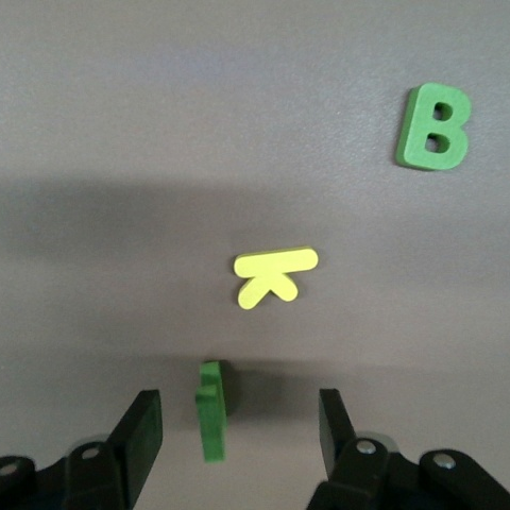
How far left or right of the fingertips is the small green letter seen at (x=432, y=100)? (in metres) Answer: right 0.074 metres
